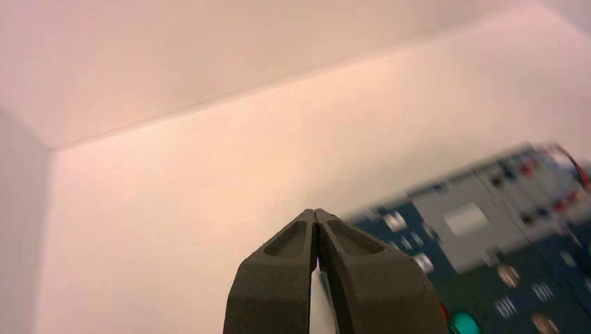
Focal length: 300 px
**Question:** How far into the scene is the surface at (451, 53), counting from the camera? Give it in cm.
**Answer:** Maybe 62.4 centimeters.

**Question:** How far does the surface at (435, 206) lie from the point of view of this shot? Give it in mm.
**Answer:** Somewhere near 375 millimeters.

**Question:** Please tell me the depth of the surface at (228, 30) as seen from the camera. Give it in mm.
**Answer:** Estimated at 495 millimeters.

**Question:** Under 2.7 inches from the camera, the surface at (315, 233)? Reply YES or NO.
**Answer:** NO.

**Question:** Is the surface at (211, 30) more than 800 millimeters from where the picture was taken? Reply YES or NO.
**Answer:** NO.

